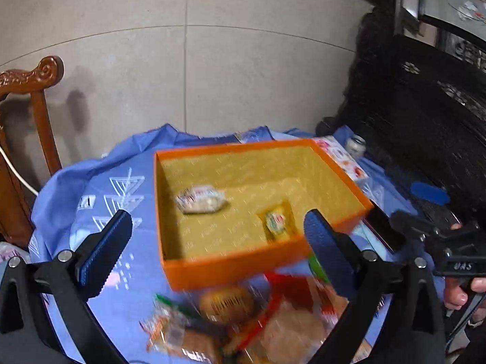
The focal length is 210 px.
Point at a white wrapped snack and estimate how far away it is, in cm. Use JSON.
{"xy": [201, 200], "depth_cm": 37.0}
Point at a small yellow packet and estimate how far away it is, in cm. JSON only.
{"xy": [277, 223], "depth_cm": 34.4}
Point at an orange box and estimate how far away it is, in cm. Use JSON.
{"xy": [231, 270], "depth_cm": 23.6}
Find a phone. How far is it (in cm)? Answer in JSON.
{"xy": [383, 229], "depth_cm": 35.0}
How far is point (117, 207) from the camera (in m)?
0.394
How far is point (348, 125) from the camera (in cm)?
55.3
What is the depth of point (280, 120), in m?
0.611
